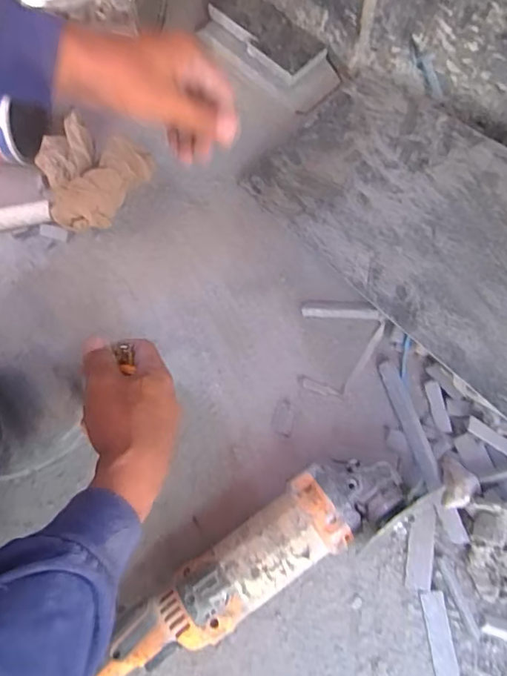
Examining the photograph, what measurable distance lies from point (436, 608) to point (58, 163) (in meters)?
0.613

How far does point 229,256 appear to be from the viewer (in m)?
0.603

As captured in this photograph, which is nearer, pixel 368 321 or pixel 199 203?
pixel 368 321

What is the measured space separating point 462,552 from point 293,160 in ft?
1.538

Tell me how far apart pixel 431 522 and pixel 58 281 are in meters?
0.488

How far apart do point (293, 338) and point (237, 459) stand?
14.7cm

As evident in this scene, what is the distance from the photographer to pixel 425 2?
0.525m

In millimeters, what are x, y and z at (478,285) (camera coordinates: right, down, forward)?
(213, -50, 476)

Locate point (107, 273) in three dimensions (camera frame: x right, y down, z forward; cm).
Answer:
(-17.1, -7.5, 59.0)

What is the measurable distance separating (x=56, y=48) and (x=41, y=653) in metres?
0.393

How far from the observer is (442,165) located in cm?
54.0

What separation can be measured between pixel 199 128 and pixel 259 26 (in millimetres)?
333

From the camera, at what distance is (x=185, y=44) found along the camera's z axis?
0.396 metres

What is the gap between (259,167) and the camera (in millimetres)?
618

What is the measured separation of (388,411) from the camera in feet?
1.761

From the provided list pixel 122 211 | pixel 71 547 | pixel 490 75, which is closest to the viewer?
pixel 71 547

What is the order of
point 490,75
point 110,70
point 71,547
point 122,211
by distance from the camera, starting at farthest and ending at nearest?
point 122,211 > point 490,75 > point 110,70 > point 71,547

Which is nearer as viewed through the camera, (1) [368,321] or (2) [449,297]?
(2) [449,297]

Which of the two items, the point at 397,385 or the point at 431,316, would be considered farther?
the point at 397,385

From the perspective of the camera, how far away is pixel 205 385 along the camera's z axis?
551 mm

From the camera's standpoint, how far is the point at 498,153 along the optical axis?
52.6 cm

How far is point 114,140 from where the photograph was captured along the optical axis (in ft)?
1.886

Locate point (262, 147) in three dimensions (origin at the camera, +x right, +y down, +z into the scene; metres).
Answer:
(0.012, -0.241, 0.636)
